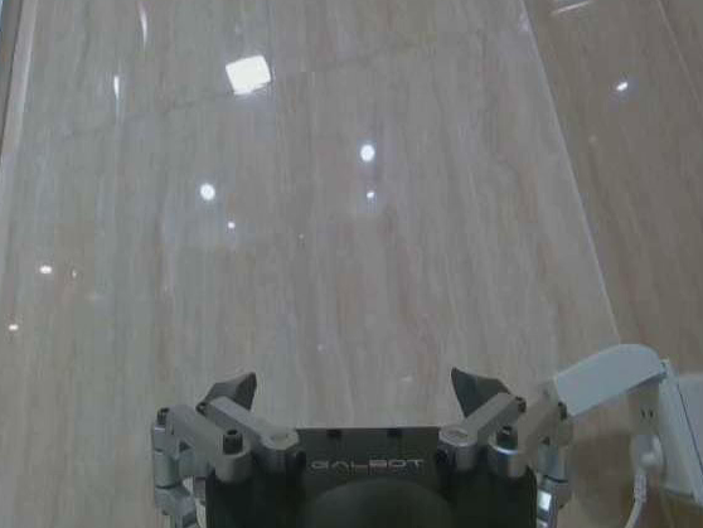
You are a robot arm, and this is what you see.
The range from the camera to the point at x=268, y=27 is 83 cm.
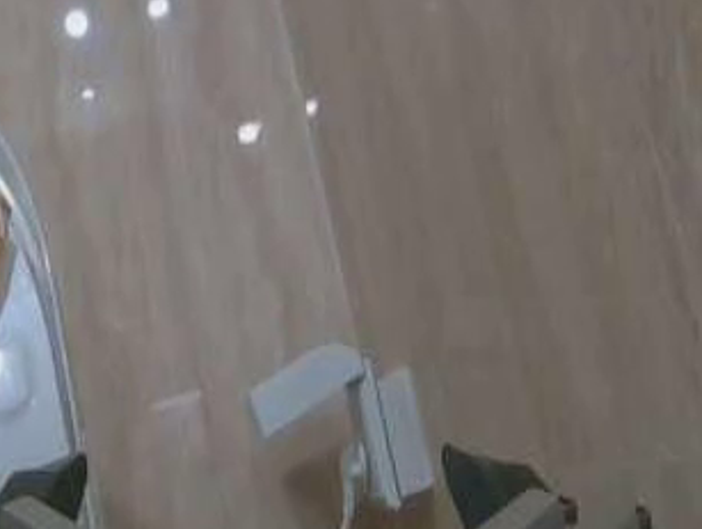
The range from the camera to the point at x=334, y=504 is 83 cm.
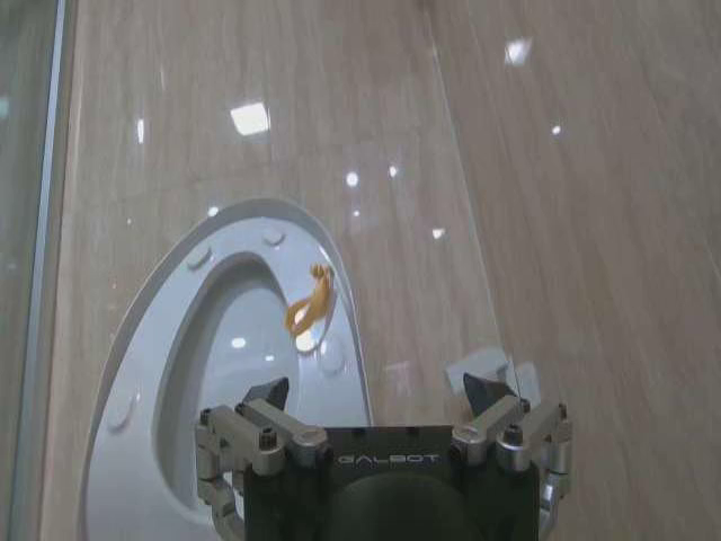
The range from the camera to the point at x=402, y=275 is 89 cm.
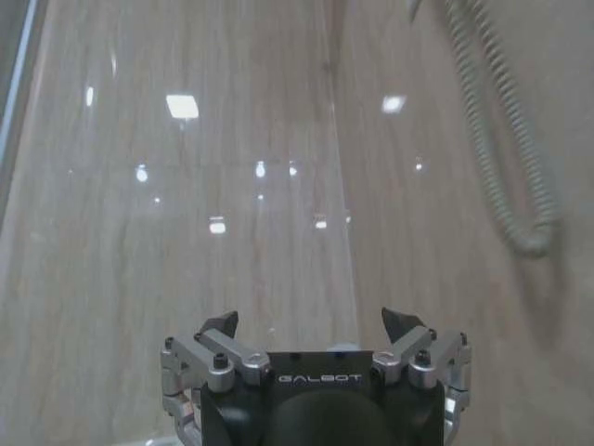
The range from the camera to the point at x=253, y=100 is 111 cm.
